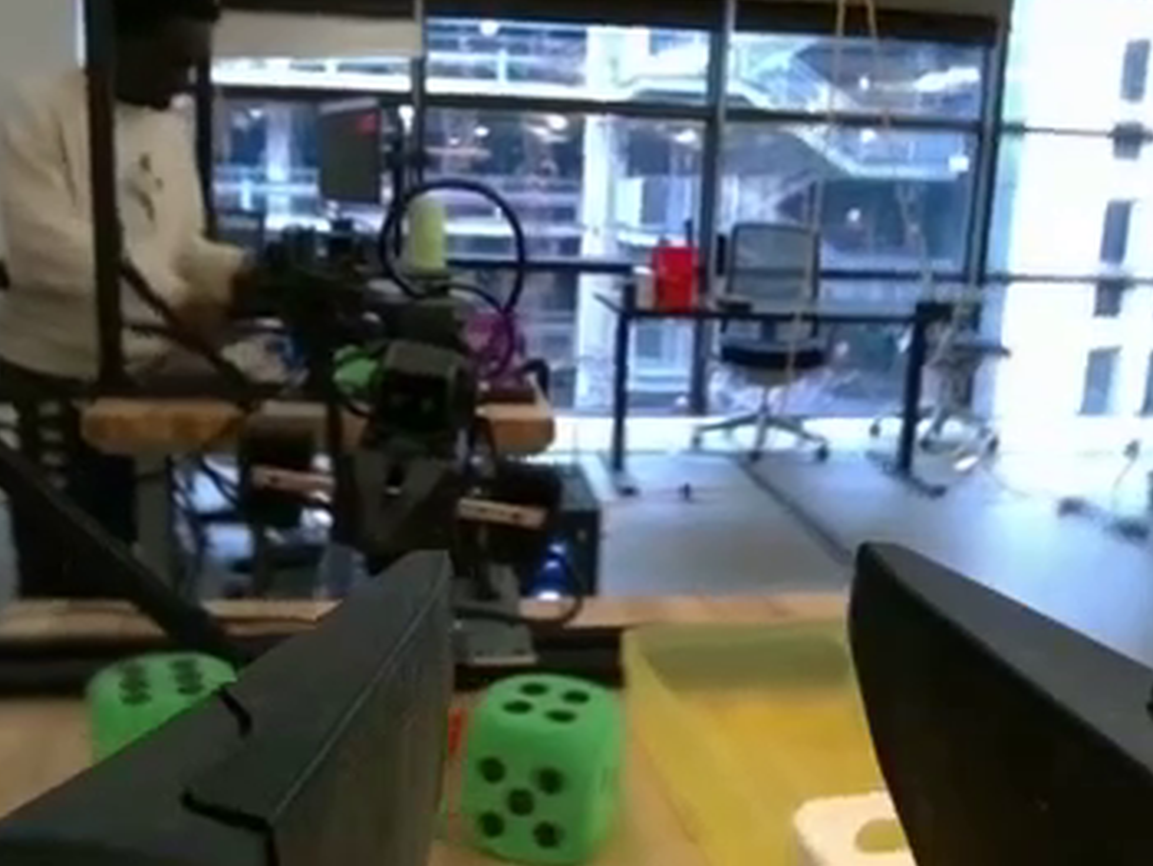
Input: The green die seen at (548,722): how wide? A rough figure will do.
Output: 8 cm
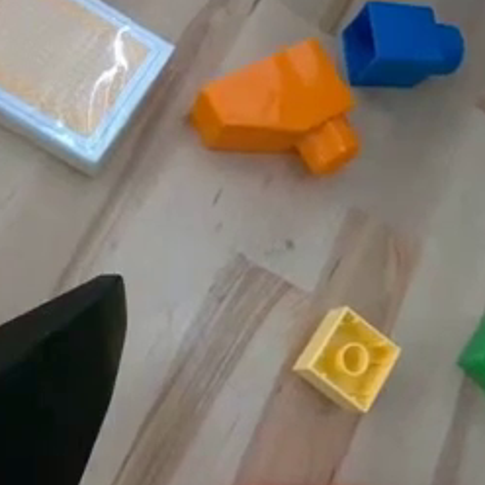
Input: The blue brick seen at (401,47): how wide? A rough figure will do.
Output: 4 cm
